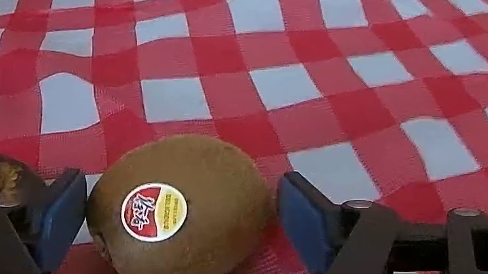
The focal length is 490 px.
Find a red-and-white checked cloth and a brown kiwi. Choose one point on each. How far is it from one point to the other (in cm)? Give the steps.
Red-and-white checked cloth: pixel (426, 70), depth ≈ 24.4 cm
Brown kiwi: pixel (218, 179), depth ≈ 14.1 cm
Gap in the image plane ≈ 12.5 cm
Depth gap = 24.4 - 14.1 = 10.3 cm
Straight-line distance = √(gap in the image plane² + depth gap²) = √(12.5² + 10.3²) = 16.2 cm
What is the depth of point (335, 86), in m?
0.237
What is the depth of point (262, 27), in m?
0.279
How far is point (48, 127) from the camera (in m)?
0.218
